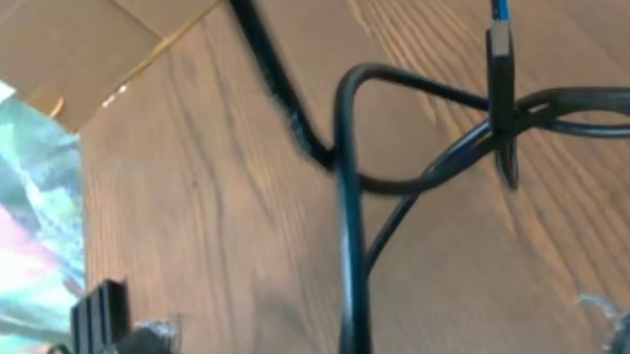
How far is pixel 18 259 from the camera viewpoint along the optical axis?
1.105 metres

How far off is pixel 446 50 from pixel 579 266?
0.252m

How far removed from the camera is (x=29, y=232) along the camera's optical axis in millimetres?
1072

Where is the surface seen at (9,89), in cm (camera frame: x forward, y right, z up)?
(87.5, -43.9, 12.7)

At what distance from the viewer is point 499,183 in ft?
1.430

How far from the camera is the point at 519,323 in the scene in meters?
0.377

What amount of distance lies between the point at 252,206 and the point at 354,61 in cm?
18.7

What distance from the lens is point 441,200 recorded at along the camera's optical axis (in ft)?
1.513

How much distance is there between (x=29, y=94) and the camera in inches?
34.89

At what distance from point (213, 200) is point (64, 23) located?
38.7 centimetres

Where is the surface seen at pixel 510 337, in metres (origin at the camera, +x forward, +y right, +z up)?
(0.377, 0.132, -0.108)

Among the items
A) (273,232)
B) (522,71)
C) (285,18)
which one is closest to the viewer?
(522,71)

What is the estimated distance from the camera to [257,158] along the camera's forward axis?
0.634 metres

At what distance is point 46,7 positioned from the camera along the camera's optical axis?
814mm

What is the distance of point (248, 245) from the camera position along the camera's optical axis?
57.6 cm

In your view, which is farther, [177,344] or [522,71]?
[177,344]

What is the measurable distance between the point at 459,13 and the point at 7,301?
103.2 centimetres

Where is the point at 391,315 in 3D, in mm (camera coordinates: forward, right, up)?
(440, 60, -107)

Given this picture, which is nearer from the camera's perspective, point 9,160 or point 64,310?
point 9,160

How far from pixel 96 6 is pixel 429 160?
571 mm

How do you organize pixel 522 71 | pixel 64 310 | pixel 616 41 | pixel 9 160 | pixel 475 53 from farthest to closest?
pixel 64 310, pixel 9 160, pixel 475 53, pixel 522 71, pixel 616 41

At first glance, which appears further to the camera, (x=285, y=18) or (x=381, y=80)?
(x=285, y=18)

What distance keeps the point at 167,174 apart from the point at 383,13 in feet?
1.070
